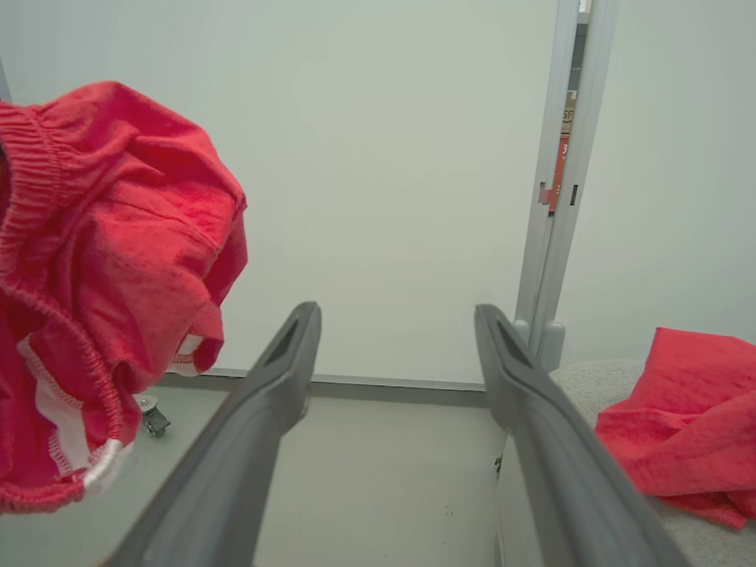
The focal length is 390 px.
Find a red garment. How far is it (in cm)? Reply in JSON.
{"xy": [67, 264], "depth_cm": 16.0}
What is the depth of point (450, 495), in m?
0.657
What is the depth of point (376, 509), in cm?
63.6
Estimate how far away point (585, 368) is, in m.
0.448
